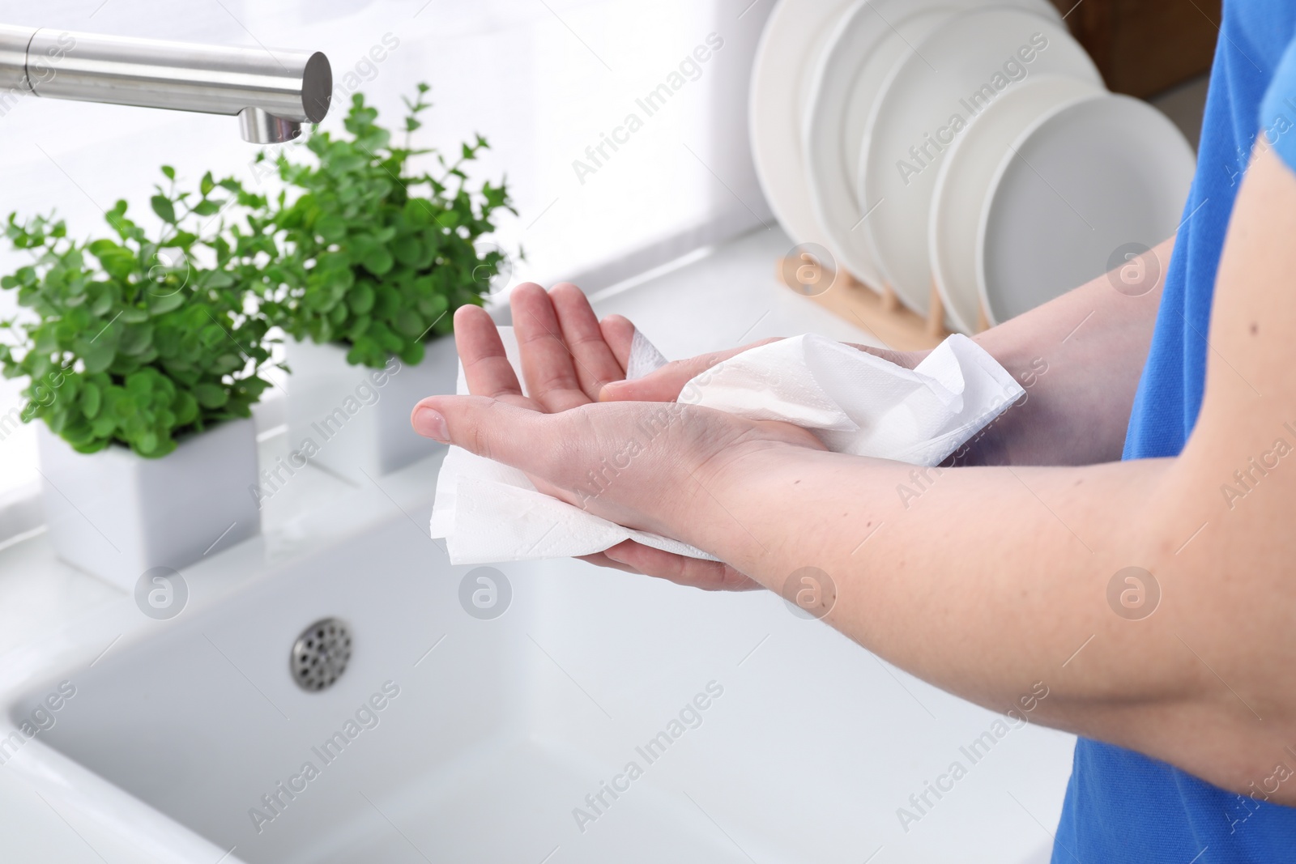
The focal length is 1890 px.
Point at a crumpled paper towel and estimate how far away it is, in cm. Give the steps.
Location: (743, 390)
Edges: (432, 520), (997, 364)
Span in pixels = √((997 − 432)² + (520 − 364)²) = 586 px
Physical span ≈ 23.7 cm
Distance = focal length × physical span / span in pixels = 1890 × 23.7 / 586 = 76.4 cm
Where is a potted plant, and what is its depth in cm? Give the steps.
Location: (375, 287)
Edges: (347, 477), (421, 84)
Span in pixels = √((421 − 347)² + (477 − 84)²) = 400 px
Physical span ≈ 23.0 cm
Distance = focal length × physical span / span in pixels = 1890 × 23.0 / 400 = 108.7 cm
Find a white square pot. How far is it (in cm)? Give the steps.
Location: (151, 500)
Edges: (47, 516), (254, 487)
Span in pixels = √((254 − 47)² + (516 − 487)²) = 209 px
Physical span ≈ 11.1 cm
Distance = focal length × physical span / span in pixels = 1890 × 11.1 / 209 = 100.4 cm
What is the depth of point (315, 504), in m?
1.09
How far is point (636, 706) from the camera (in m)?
1.14
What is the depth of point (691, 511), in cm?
69.3
